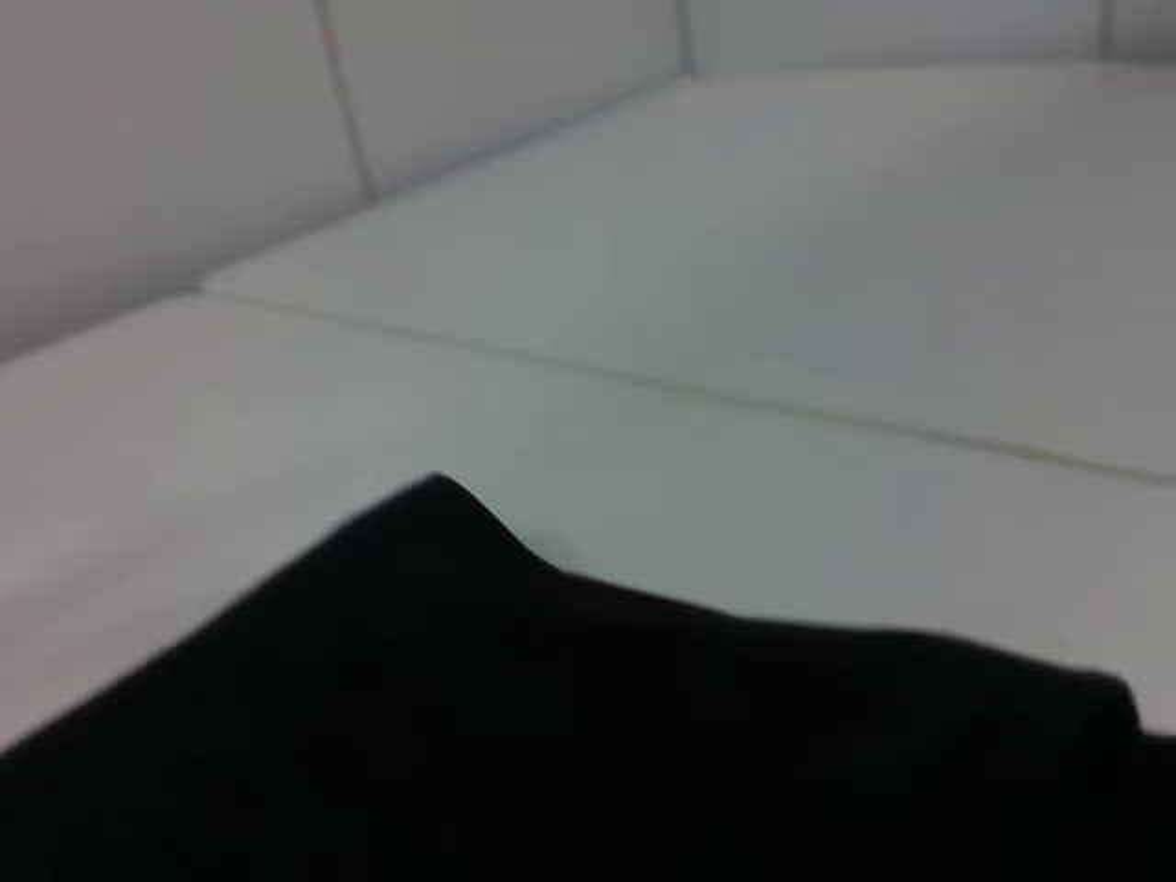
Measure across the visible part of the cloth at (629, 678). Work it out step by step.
Real span ≈ 28.0 cm
Edge pixels: (127, 678), (1112, 678)
Apparent span = 1112 − 127 = 985 px
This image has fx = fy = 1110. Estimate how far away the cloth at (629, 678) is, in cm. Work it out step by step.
Distance from the camera = focal length × real span ÷ apparent span = 1110 × 28.0 ÷ 985 = 31.6 cm
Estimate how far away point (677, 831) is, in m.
0.257
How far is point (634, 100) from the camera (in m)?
1.076
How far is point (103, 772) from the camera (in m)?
0.309
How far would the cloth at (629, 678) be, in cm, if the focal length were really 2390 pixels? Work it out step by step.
Distance from the camera = focal length × real span ÷ apparent span = 2390 × 28.0 ÷ 985 = 67.9 cm
